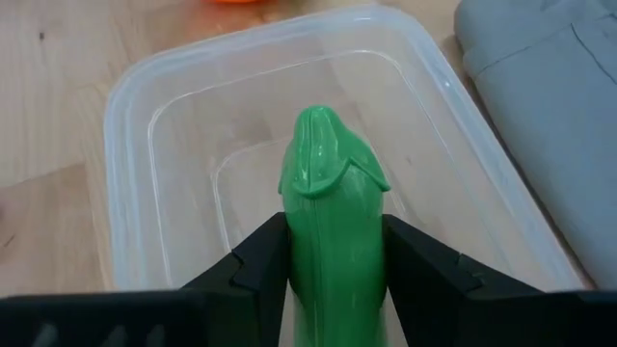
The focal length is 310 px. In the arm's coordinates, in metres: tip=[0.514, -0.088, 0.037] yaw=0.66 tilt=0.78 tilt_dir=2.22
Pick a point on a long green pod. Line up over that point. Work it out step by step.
Long green pod: pixel (332, 193)
Spot straight below the gripper: (339, 230)
Error right in the image ≈ -0.004 m
Error up in the image ≈ 0.003 m
Image right, in the arm's axes = (cos(yaw), sin(yaw)) = (cos(0.66), sin(0.66)) = (0.790, 0.613)
Image up, in the arm's axes = (-sin(yaw), cos(yaw)) = (-0.613, 0.790)
Move = error right × image right + error up × image up = -0.004 × (0.790, 0.613) + 0.003 × (-0.613, 0.790) = (-0.005, 0.000) m
New position = tip + move = (0.514, -0.088) + (-0.005, 0.000) = (0.509, -0.088) m
Distance to move = √((-0.005)² + 0.000²) = 0.005 m
Lined up before the move (within 0.02 m)? 0.005 < 0.02, so yes
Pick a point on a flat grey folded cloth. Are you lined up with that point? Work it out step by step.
Flat grey folded cloth: pixel (540, 115)
Spot straight below the gripper: (339, 230)
Error right in the image ≈ 0.097 m
Error up in the image ≈ 0.056 m
Image right, in the arm's axes = (cos(yaw), sin(yaw)) = (cos(0.66), sin(0.66)) = (0.790, 0.613)
Image up, in the arm's axes = (-sin(yaw), cos(yaw)) = (-0.613, 0.790)
Move = error right × image right + error up × image up = 0.097 × (0.790, 0.613) + 0.056 × (-0.613, 0.790) = (0.042, 0.104) m
New position = tip + move = (0.514, -0.088) + (0.042, 0.104) = (0.556, 0.016) m
Distance to move = √(0.042² + 0.104²) = 0.112 m
Lined up (within 0.02 m)? 0.112 ≥ 0.02, so no
